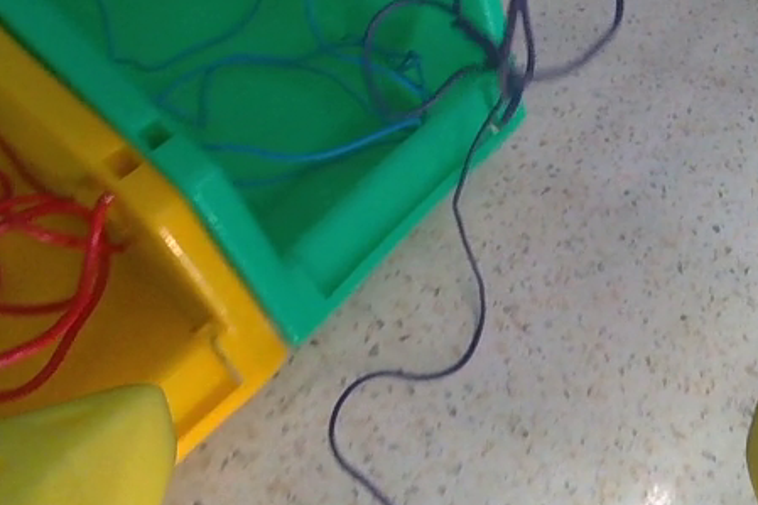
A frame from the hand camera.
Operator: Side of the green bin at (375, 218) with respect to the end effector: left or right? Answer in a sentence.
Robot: The lateral correction needed for the green bin at (375, 218) is to the left.
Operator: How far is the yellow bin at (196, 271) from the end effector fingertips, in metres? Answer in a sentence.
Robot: The distance from the fingertips to the yellow bin at (196, 271) is 0.096 metres.
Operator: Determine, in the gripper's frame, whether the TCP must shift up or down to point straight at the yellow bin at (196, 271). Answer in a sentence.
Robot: In the gripper frame, the vertical direction toward the yellow bin at (196, 271) is down.
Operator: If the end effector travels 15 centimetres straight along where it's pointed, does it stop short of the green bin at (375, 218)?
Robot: no
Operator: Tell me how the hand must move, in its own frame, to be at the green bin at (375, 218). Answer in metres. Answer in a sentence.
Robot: In the end effector's frame, the offset from the fingertips to the green bin at (375, 218) is 0.027 metres to the left, 0.032 metres down and 0.113 metres forward.
